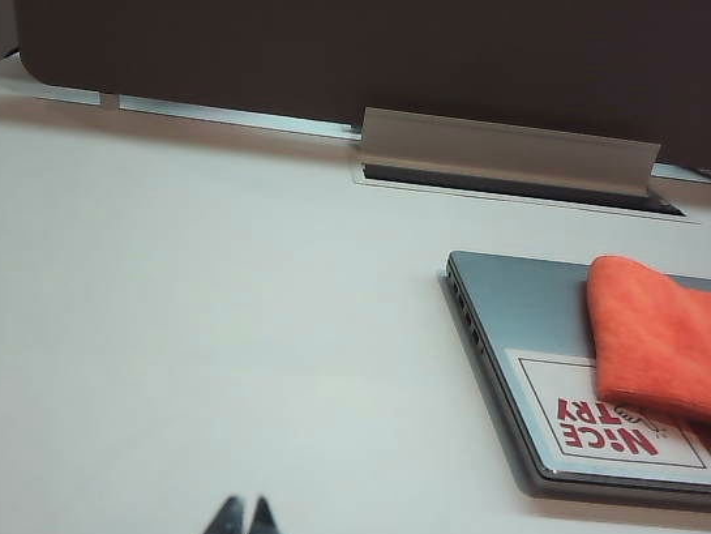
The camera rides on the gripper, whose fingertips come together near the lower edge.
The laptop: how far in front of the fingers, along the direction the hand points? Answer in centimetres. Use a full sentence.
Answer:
Looking down the gripper's axis, the fingertips are behind the laptop by 16.4 cm.
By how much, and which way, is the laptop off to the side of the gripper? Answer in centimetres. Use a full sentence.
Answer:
Taken left-right from the claw, the laptop is located 15.2 cm right.
